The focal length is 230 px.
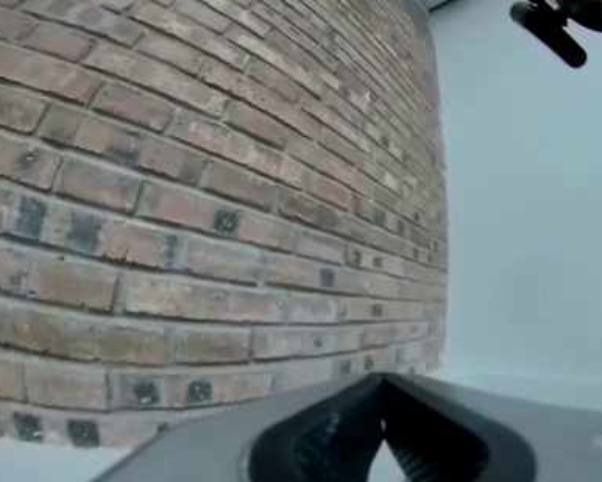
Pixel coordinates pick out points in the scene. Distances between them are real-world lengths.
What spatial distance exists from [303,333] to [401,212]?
41.9cm

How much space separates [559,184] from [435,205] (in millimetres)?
454

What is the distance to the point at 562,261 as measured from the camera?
1.413 ft

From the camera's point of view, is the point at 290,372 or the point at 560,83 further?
the point at 560,83

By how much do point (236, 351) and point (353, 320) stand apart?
24.0cm

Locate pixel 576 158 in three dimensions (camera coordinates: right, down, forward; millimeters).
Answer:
(890, -318, 425)

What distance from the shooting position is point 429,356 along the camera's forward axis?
0.608 m

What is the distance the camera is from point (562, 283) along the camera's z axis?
418 millimetres

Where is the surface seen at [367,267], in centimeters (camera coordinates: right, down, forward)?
(14.4, 5.8, 49.9)

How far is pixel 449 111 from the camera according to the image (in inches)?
34.58

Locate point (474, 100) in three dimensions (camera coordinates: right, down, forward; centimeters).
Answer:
(73.3, -66.7, 78.5)

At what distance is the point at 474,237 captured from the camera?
68.9 cm

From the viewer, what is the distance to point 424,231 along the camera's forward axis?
66.8cm

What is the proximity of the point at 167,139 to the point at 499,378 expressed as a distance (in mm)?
1011

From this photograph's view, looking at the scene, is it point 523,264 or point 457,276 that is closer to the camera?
point 523,264

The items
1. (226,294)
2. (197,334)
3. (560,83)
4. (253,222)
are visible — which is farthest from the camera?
(560,83)

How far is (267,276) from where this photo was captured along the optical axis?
14.68 inches

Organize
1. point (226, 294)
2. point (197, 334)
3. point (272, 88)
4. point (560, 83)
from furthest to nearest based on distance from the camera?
point (560, 83)
point (272, 88)
point (226, 294)
point (197, 334)

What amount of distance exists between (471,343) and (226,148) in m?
0.876

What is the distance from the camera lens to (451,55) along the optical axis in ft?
3.064

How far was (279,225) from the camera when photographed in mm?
397

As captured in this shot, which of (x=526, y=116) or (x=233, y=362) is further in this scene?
(x=526, y=116)

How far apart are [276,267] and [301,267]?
0.047 m
